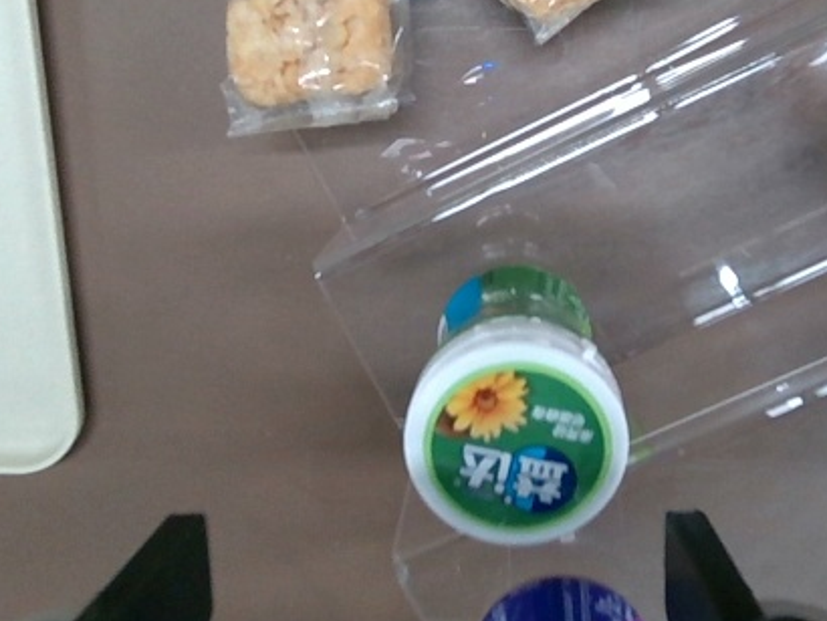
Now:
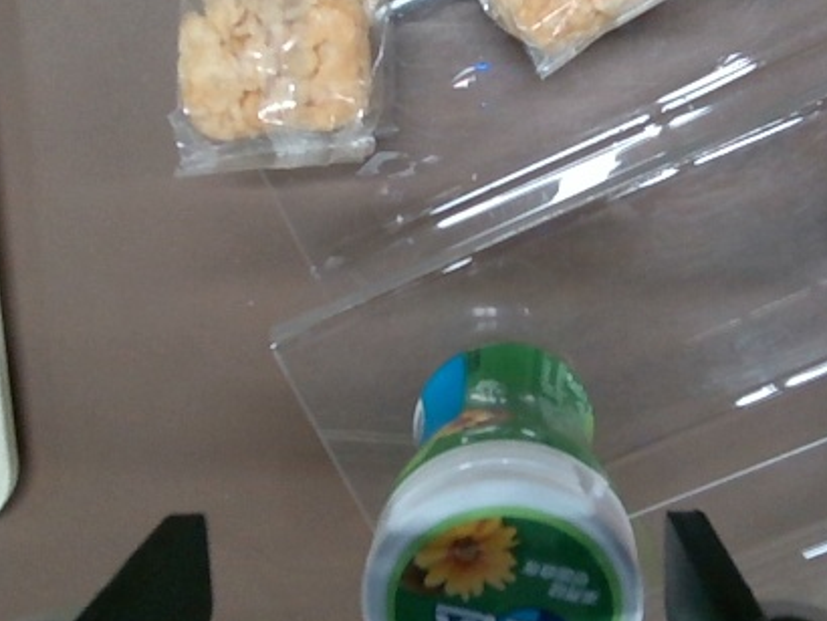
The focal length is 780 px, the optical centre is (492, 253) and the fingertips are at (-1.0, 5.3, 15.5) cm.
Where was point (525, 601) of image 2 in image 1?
[534, 441]
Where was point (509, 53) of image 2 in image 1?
[511, 26]
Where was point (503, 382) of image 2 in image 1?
[512, 287]
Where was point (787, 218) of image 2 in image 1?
[750, 152]
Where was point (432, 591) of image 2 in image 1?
[460, 434]
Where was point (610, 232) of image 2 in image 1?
[601, 170]
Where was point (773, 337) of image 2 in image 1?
[745, 258]
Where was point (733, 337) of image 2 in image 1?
[710, 255]
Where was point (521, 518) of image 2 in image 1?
[529, 371]
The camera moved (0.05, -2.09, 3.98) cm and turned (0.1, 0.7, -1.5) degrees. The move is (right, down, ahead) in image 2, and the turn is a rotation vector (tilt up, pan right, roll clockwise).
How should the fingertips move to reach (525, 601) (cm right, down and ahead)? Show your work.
Same point in image 1: (534, 441)
Lens distortion: small
Without the rotation = (534, 441) rotated by (-0.1, -0.7, 1.5) degrees = (520, 443)
Disparity in y = 443 - 601 = -158 px
Pixels from centre = 443 - 253 = 190 px
Depth = (focal length × move down - pixels from centre × move ahead) / disparity = (780 × (-2.09) - 190 × 3.98) / (-158) = (-1630.2 - 756.2) / (-158) = -2386.4 / (-158) = 15.1 cm
Right of the camera = (x - centre x) × depth / focal length = (525 - 492) × 15.1 / 780 = 0.6 cm
Down from the camera = (y - centre y) × depth / focal length = (601 - 253) × 15.1 / 780 = 6.7 cm
From the fingertips = (right, down, depth) - fingertips = (0.6, 6.7, 15.1) - (-1.0, 5.3, 15.5) = (1.6, 1.4, -0.4) cm
If I closed now, would that point be between the fingertips? maybe
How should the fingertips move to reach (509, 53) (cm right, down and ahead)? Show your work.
Same point in image 1: (511, 26)
Lens distortion: small
Without the rotation = (511, 26) rotated by (-0.1, -0.7, 1.5) degrees = (507, 28)
Disparity in y = 28 - 53 = -25 px
Pixels from centre = 28 - 253 = -225 px
Depth = (focal length × move down - pixels from centre × move ahead) / disparity = (780 × (-2.09) - (-225) × 3.98) / (-25) = (-1630.2 - (-895.5)) / (-25) = -734.7 / (-25) = 29.4 cm
Right of the camera = (x - centre x) × depth / focal length = (509 - 492) × 29.4 / 780 = 0.6 cm
Down from the camera = (y - centre y) × depth / focal length = (53 - 253) × 29.4 / 780 = -7.5 cm
From the fingertips = (right, down, depth) - fingertips = (0.6, -7.5, 29.4) - (-1.0, 5.3, 15.5) = (1.6, -12.8, 13.9) cm
If I closed now, would that point be between the fingertips? no
